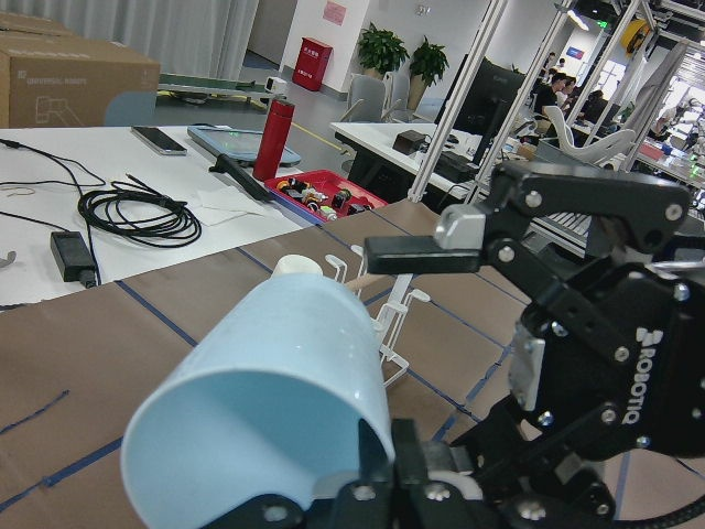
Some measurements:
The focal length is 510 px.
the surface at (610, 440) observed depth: 7.9 inches
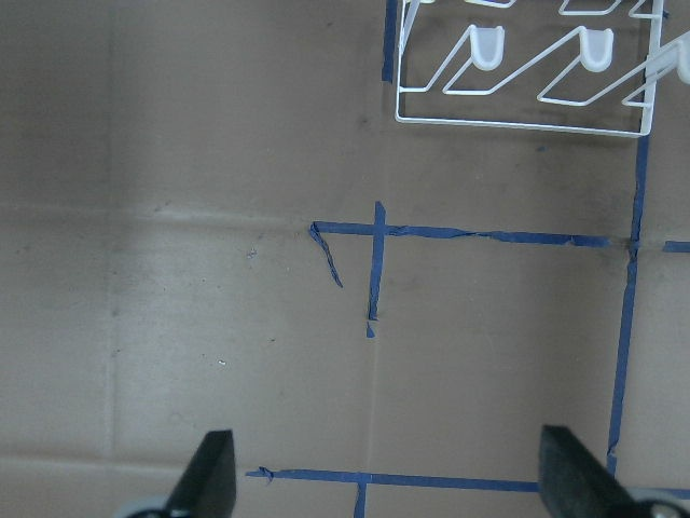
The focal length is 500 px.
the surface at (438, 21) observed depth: 17.6 inches
